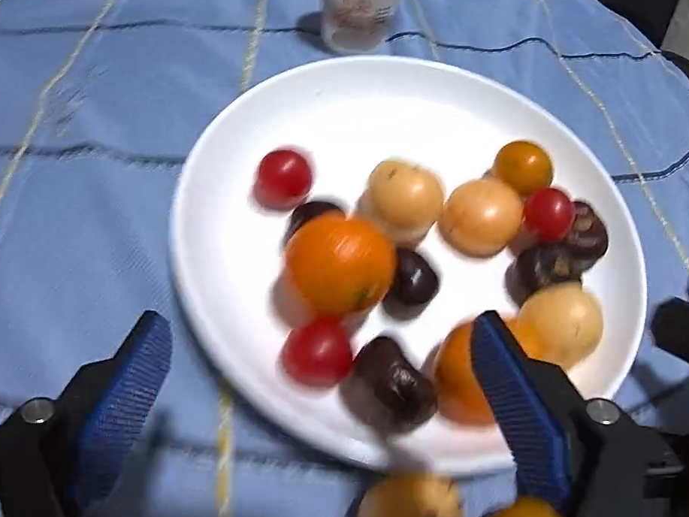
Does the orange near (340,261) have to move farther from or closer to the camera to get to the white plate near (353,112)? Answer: Farther.
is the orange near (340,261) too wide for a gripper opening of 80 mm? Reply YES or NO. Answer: NO.
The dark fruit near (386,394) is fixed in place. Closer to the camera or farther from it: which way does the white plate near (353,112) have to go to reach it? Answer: Closer.
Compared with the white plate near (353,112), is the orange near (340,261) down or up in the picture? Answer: Down.
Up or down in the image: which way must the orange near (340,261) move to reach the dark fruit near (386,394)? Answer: Down.
